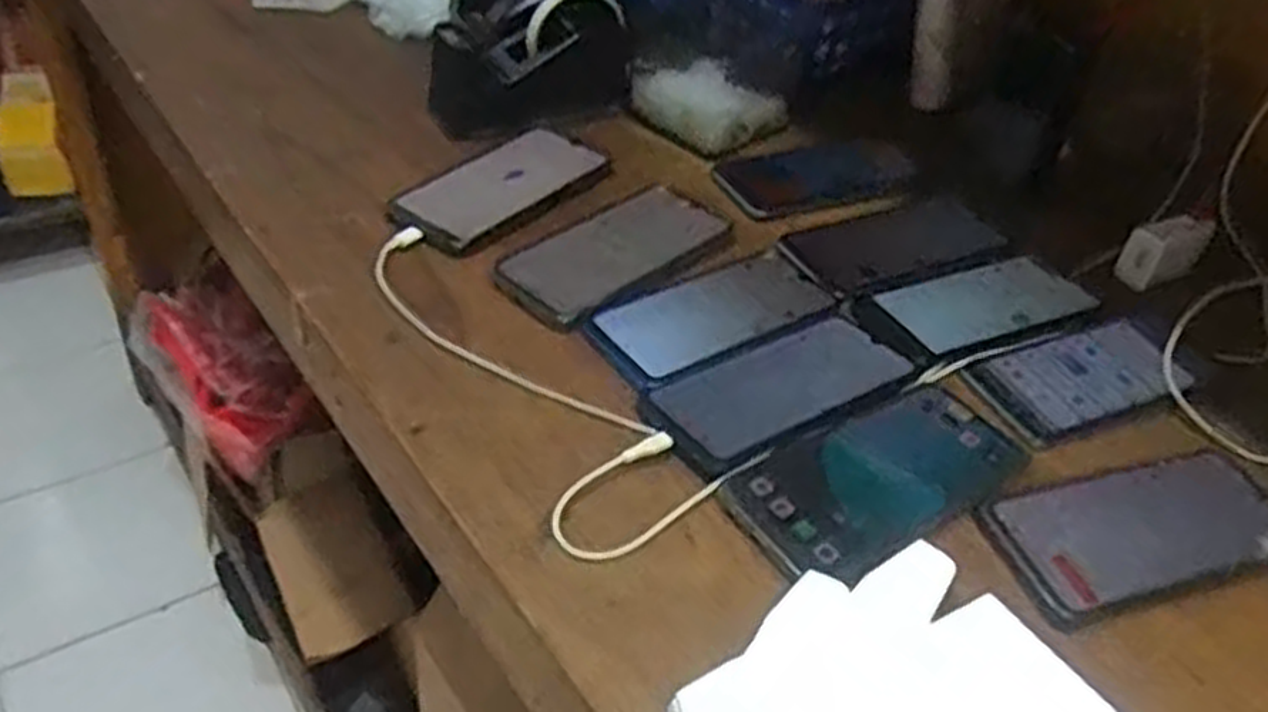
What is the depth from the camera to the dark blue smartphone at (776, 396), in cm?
61.2
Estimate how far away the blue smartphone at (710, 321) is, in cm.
66.6
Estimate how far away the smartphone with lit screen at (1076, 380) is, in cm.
64.4
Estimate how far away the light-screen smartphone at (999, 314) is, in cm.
69.1
